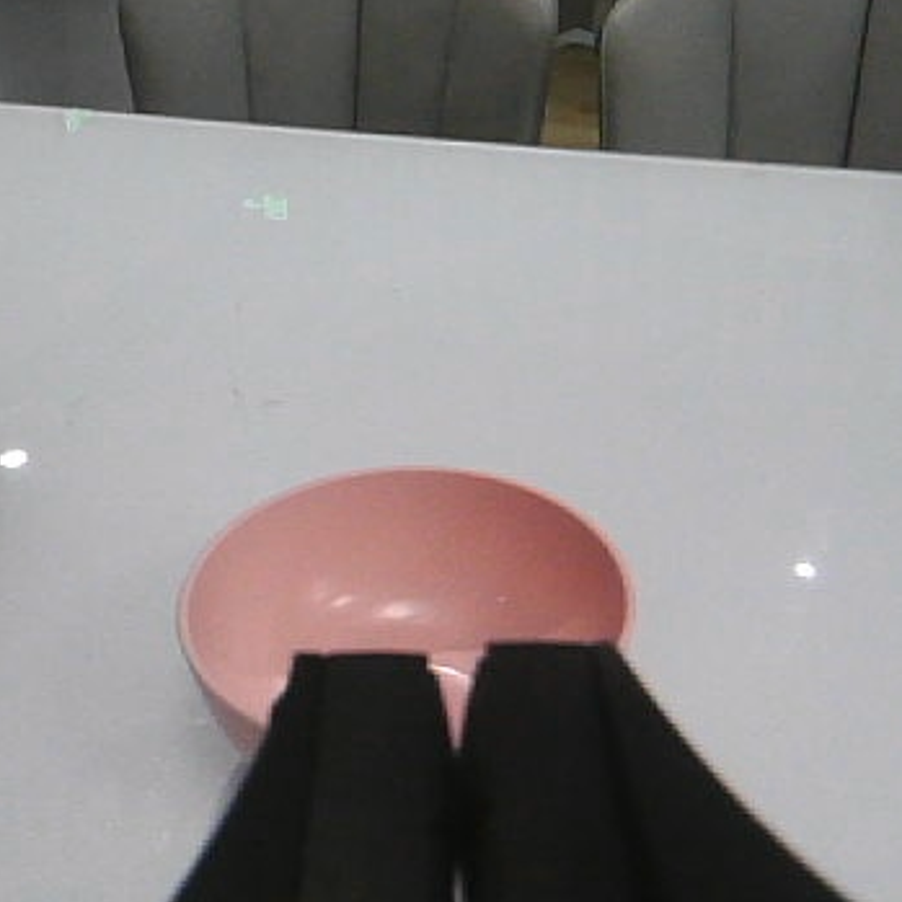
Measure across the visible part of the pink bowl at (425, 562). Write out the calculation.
Physical span ≈ 13.5 cm
Edge pixels: (178, 619), (627, 585)
Span in pixels = sqrt((627 - 178)^2 + (619 - 585)^2) = 450 px
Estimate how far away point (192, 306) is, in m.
0.692
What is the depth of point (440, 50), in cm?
137.7
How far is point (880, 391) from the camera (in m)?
0.600
